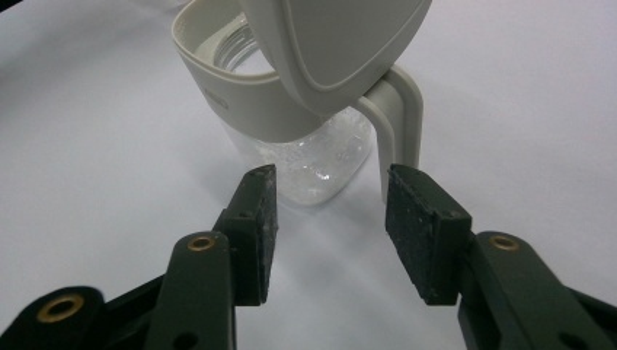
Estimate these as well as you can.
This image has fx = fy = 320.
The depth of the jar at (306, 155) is 8.3in.
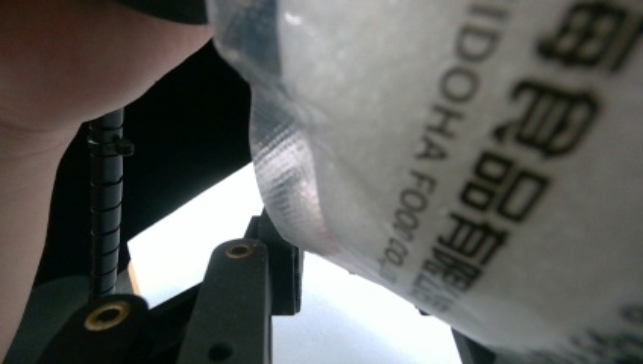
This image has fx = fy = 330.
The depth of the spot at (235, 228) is 13.8in.
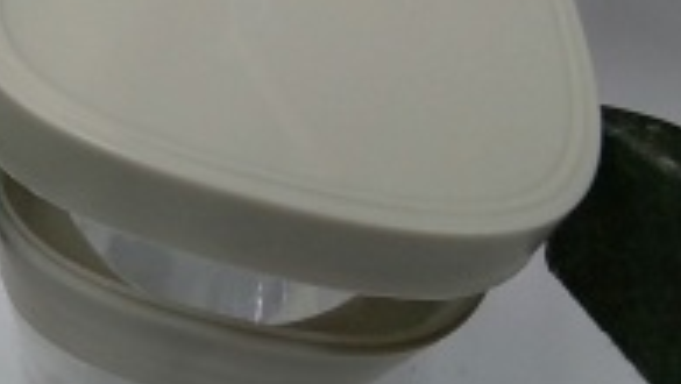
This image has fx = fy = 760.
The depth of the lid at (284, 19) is 3.2in.
